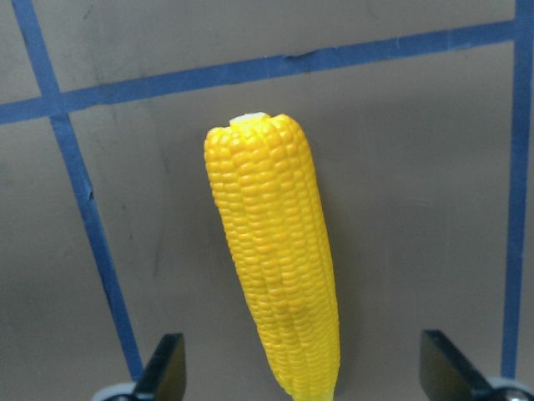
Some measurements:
(1) From the fingertips, how far forward (along the gripper axis) is the corn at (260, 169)?
Solution: About 0.8 cm.
(2) What direction, left or right, puts the gripper in line with the corn?
Solution: Left.
(3) up or down in the cam view to aim at the corn
Solution: Up.
